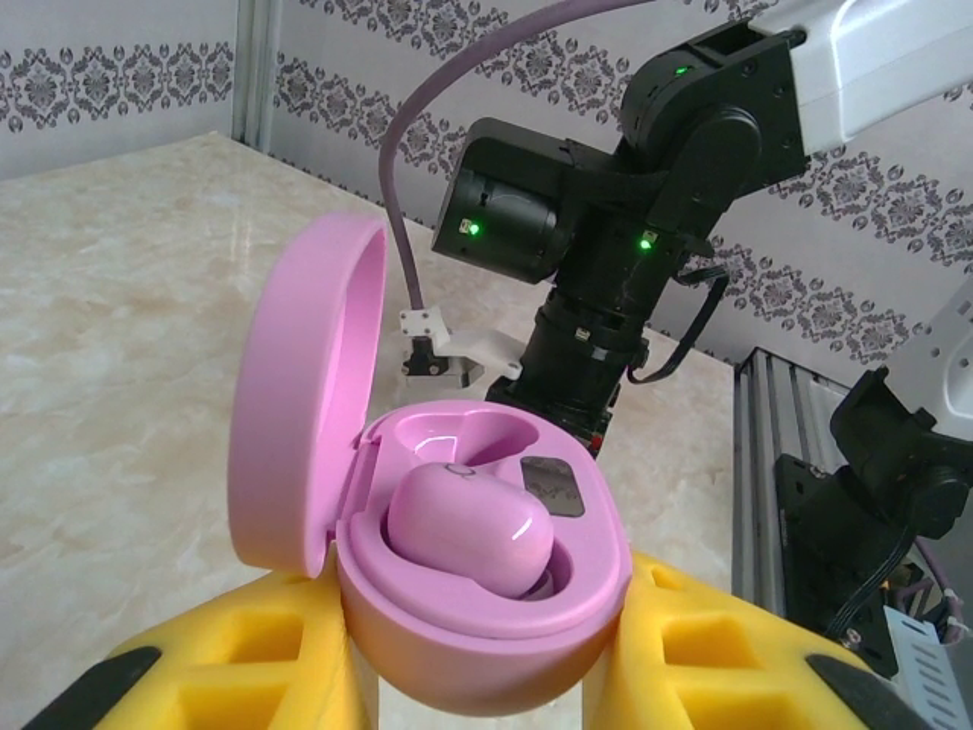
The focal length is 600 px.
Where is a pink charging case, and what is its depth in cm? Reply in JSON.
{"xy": [315, 478], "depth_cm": 7.0}
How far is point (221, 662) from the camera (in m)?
0.064
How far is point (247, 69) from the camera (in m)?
0.768
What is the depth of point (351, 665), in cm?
6.9
